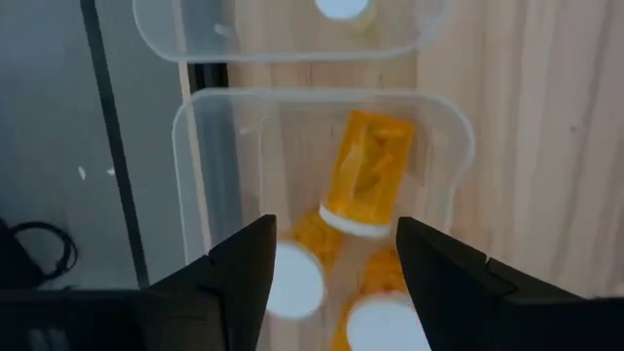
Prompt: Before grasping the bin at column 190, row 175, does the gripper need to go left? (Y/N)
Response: Y.

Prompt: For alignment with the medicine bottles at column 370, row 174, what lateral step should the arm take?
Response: 19 millimetres right.

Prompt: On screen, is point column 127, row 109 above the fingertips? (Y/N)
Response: Y.

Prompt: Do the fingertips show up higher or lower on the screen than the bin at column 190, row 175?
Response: Lower.

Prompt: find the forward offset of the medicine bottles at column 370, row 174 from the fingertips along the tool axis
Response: 60 millimetres.

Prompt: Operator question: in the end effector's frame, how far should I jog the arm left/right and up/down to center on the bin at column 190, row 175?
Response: 105 millimetres left, then 25 millimetres down.

